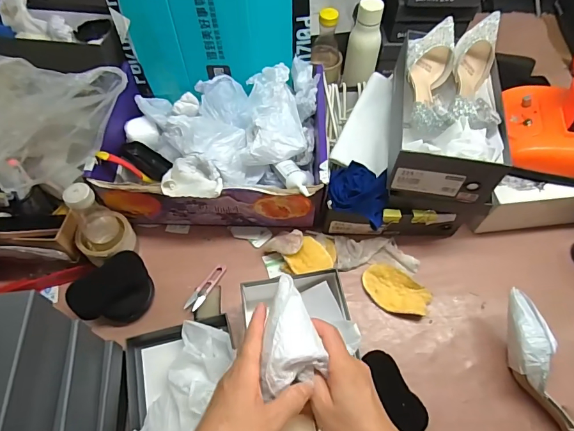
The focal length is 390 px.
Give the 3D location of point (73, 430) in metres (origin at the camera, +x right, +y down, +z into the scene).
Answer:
(-0.244, 0.244, 0.447)

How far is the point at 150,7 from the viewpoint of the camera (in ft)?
2.292

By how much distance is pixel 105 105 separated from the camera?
2.015 ft

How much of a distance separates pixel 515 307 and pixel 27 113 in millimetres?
805

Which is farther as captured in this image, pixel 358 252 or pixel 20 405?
pixel 358 252

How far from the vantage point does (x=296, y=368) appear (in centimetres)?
36.6

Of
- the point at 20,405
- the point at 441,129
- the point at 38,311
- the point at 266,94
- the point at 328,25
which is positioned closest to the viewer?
the point at 20,405

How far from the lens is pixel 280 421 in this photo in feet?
1.086

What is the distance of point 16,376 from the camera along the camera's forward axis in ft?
1.203

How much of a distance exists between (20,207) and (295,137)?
1.656 feet

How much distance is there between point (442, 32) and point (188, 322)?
2.104ft

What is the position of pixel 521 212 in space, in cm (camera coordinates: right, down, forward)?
(44.1, -0.5, 73.9)

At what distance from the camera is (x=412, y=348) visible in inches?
25.48

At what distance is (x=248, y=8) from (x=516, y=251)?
0.659 m

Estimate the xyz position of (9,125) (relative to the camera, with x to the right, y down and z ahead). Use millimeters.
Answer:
(-407, -132, 577)

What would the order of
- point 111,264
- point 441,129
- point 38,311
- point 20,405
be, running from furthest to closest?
point 111,264 → point 441,129 → point 38,311 → point 20,405

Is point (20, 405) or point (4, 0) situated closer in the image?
point (20, 405)

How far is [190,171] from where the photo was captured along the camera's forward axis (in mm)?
669

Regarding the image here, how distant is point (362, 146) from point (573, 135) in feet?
1.126

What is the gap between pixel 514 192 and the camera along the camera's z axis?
68.6 centimetres

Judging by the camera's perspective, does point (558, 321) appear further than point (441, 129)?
Yes

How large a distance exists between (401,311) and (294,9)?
0.563 m

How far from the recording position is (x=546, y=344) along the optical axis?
57.0cm
